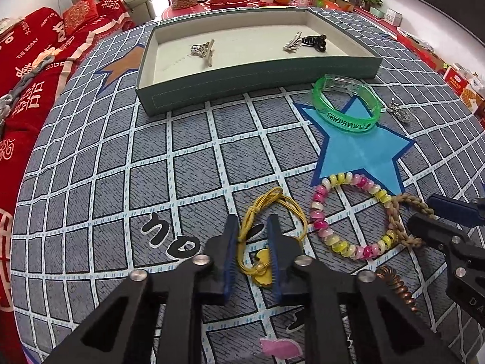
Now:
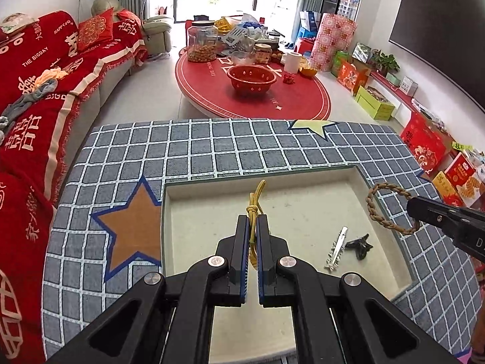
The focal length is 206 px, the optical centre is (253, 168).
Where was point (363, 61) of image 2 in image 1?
[346, 0]
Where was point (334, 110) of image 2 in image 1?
hidden
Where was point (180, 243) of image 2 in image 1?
[162, 55]
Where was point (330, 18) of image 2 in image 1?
out of view
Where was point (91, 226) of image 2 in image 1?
[93, 77]
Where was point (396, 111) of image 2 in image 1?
hidden
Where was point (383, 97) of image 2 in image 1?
hidden
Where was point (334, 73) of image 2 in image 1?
hidden
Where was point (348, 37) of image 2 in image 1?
out of view
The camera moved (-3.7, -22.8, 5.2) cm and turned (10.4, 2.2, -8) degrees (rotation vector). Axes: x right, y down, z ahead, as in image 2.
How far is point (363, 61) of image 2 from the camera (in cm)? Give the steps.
In image 1: (346, 0)
Lens distortion: too large to triangulate
Depth by eye ≈ 201.7 cm
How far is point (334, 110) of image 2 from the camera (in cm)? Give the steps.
In image 1: hidden, so can't triangulate
Depth by eye ≈ 164.4 cm
